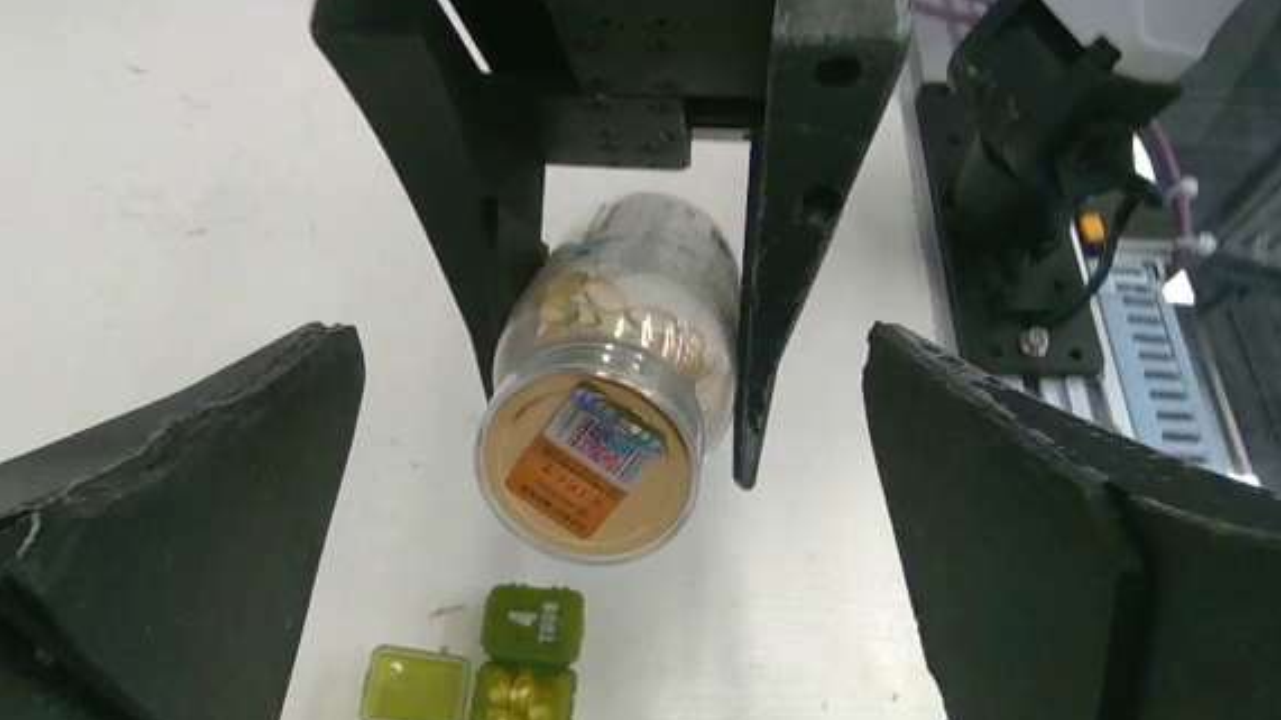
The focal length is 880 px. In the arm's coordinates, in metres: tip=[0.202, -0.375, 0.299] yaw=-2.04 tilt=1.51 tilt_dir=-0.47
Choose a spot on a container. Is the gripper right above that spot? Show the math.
Container: pixel (609, 411)
Spot straight below the gripper: (607, 352)
Offset right in the picture ≈ -0.001 m
Offset up in the picture ≈ -0.009 m
Picture right, in the arm's axes = (cos(yaw), sin(yaw)) = (cos(-2.04), sin(-2.04)) = (-0.452, -0.892)
Picture up, in the arm's axes = (-sin(yaw), cos(yaw)) = (0.892, -0.452)
Move = offset right × picture right + offset up × picture up = -0.001 × (-0.452, -0.892) + (-0.009) × (0.892, -0.452) = (-0.008, 0.005) m
Goal = tip + move = (0.202, -0.375) + (-0.008, 0.005) = (0.194, -0.370) m
Distance to move = √((-0.008)² + 0.005²) = 0.009 m
Lined up (within 0.02 m)? 0.009 < 0.02, so yes
